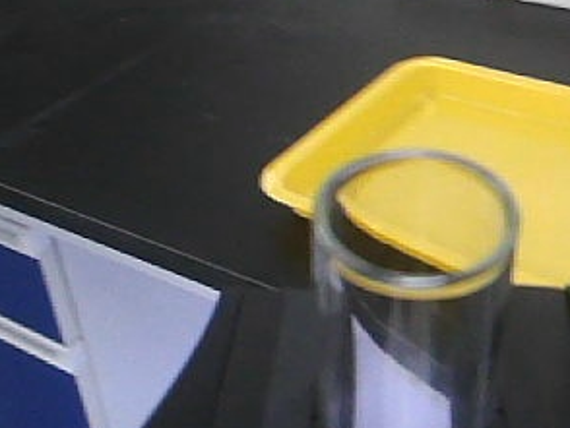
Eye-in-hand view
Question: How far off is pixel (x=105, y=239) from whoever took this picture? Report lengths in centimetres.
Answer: 79.2

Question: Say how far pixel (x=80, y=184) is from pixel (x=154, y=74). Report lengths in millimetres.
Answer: 197

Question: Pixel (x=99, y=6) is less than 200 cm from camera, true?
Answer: yes

